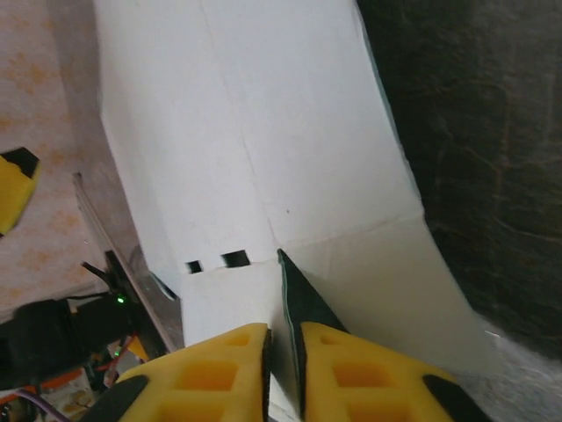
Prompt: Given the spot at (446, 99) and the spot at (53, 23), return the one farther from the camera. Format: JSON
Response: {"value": "spot at (53, 23)"}

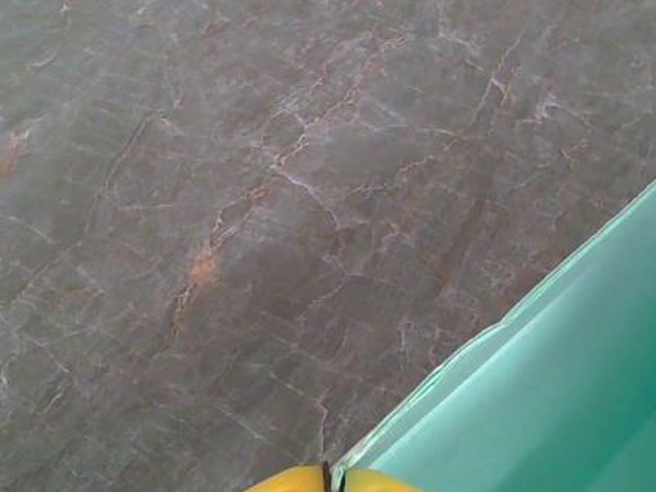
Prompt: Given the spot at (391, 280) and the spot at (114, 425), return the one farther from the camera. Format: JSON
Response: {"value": "spot at (391, 280)"}

